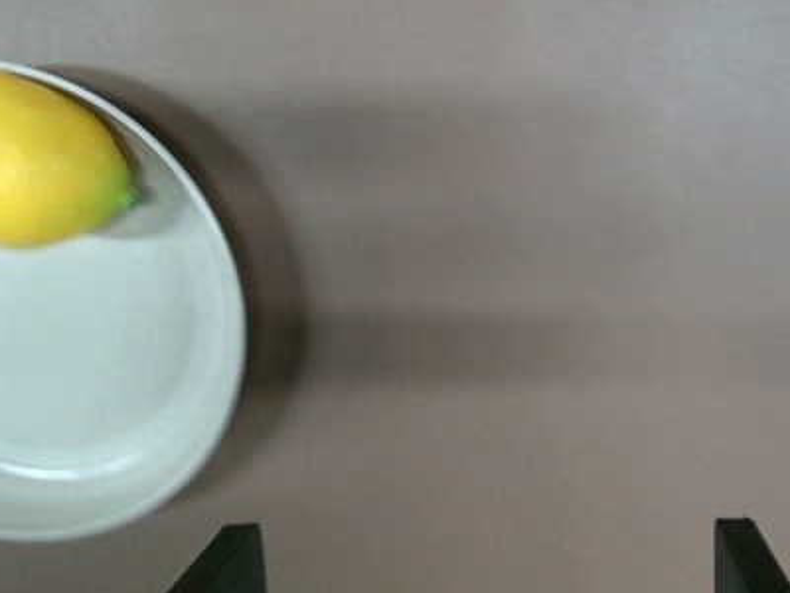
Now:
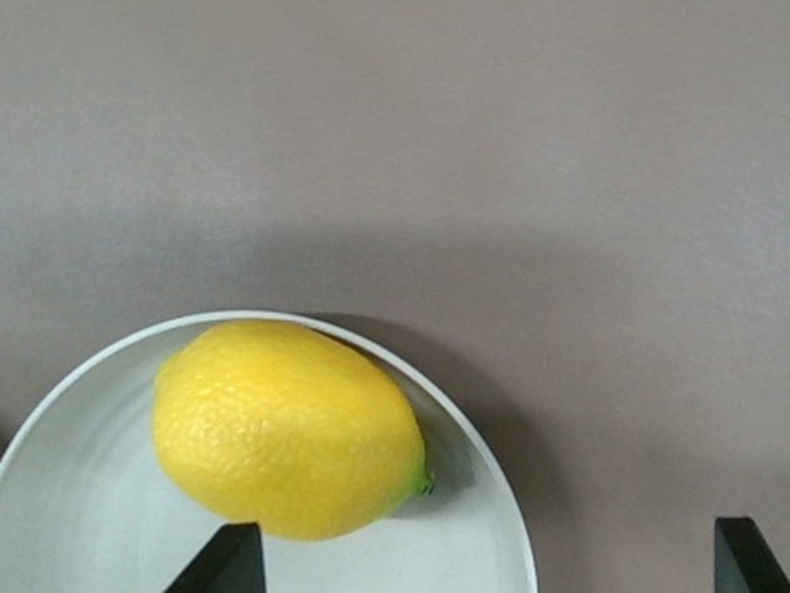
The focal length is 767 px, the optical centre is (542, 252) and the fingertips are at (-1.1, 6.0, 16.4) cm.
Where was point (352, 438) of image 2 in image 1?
[29, 152]
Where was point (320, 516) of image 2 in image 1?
[12, 223]
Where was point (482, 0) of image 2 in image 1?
out of view
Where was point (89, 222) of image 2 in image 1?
out of view
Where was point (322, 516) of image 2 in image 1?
[14, 223]
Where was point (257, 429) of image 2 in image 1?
out of view
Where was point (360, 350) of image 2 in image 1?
[59, 91]
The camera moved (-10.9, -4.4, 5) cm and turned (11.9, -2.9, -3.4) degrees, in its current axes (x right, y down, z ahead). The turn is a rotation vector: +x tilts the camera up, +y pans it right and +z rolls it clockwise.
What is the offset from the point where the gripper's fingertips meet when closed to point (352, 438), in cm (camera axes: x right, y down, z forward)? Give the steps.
Same point in image 1: (29, 152)
Lens distortion: small
With the camera's turn undone = (29, 152) rotated by (-11.9, 2.9, 3.4) degrees = (90, 285)
Parallax in x = 90 - 352 = -262 px
Pixels from centre = 90 - 542 = -452 px
Depth = (focal length · move right - pixels from centre · move ahead) / parallax = (767 · (-10.9) - (-452) · 5) / (-262) = (-8360.3 - (-2260)) / (-262) = -6100.3 / (-262) = 23.3 cm
Right of the camera = (x - centre x) · depth / focal length = (352 - 542) · 23.3 / 767 = -5.8 cm
Down from the camera = (y - centre y) · depth / focal length = (438 - 252) · 23.3 / 767 = 5.7 cm
Offset = (right, down, depth) - fingertips = (-5.8, 5.7, 23.3) - (-1.1, 6.0, 16.4) = (-4.7, -0.3, 6.9) cm
Is that point where the fingertips would close? no
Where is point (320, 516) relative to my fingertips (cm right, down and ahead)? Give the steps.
Same point in image 1: (12, 223)
Lens distortion: small
With the camera's turn undone = (12, 223) rotated by (-11.9, 2.9, 3.4) degrees = (61, 352)
Parallax in x = 61 - 320 = -259 px
Pixels from centre = 61 - 542 = -481 px
Depth = (focal length · move right - pixels from centre · move ahead) / parallax = (767 · (-10.9) - (-481) · 5) / (-259) = (-8360.3 - (-2405)) / (-259) = -5955.3 / (-259) = 23.0 cm
Right of the camera = (x - centre x) · depth / focal length = (320 - 542) · 23.0 / 767 = -6.7 cm
Down from the camera = (y - centre y) · depth / focal length = (516 - 252) · 23.0 / 767 = 7.9 cm
Offset = (right, down, depth) - fingertips = (-6.7, 7.9, 23.0) - (-1.1, 6.0, 16.4) = (-5.6, 1.9, 6.6) cm
Is that point where the fingertips would close? no
